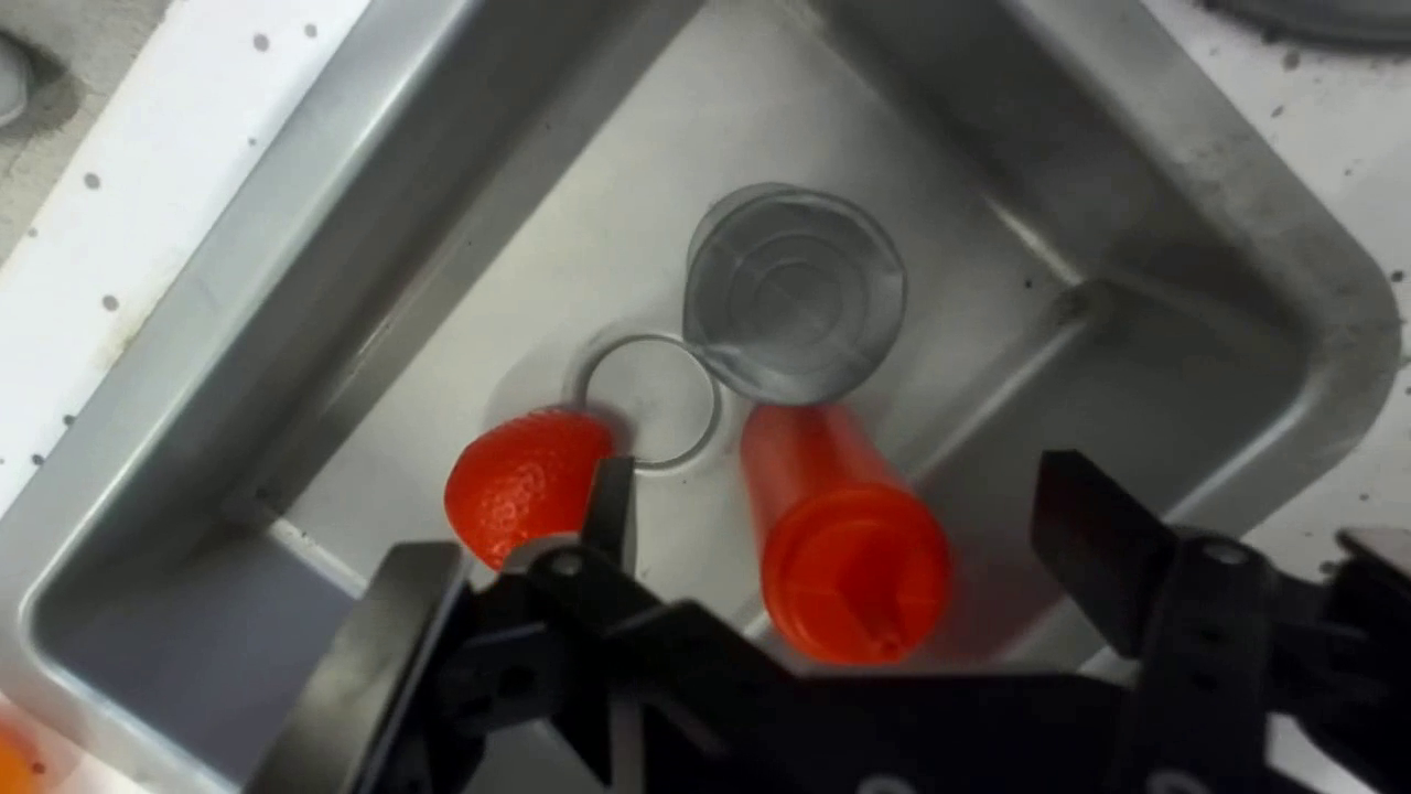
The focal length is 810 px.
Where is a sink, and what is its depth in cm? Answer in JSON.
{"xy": [255, 244], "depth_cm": 14.7}
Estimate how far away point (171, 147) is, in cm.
14.4
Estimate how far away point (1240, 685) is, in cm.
8.6
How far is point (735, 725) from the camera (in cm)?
8.0
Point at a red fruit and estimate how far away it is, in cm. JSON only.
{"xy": [525, 481], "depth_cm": 20.2}
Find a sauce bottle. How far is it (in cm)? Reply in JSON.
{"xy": [854, 569], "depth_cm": 14.1}
